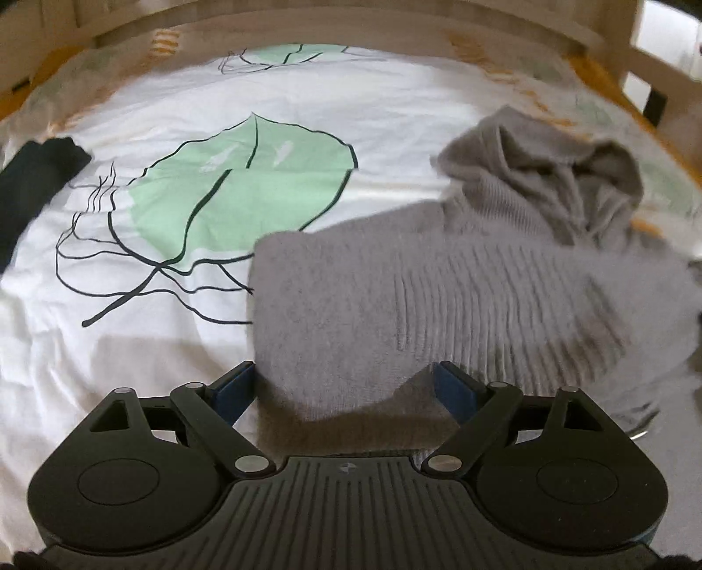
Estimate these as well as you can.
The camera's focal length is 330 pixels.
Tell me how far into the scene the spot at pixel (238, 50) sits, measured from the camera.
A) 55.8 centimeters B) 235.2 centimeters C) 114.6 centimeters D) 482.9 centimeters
A)
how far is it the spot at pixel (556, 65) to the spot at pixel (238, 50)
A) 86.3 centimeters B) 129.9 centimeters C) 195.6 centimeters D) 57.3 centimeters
A)
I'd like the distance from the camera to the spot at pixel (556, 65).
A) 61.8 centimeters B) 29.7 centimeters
A)
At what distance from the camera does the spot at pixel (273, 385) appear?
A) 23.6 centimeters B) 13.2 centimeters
B)
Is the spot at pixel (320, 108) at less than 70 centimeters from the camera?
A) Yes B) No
A)
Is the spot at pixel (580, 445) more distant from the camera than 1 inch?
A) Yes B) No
A)
